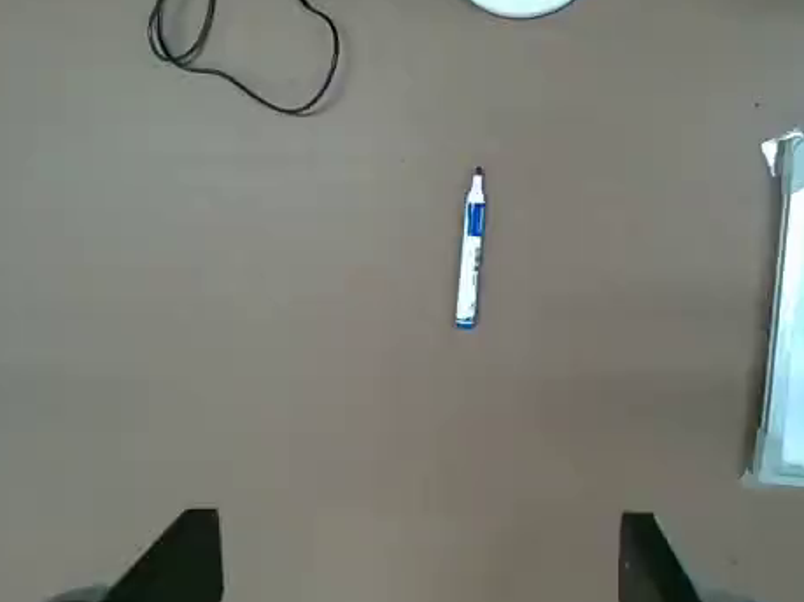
The along-axis distance from the fingertips to the marker works out to 0.44 metres.
Aligning the claw with the marker in the gripper frame takes 0.01 metres to the right and 0.08 metres up.
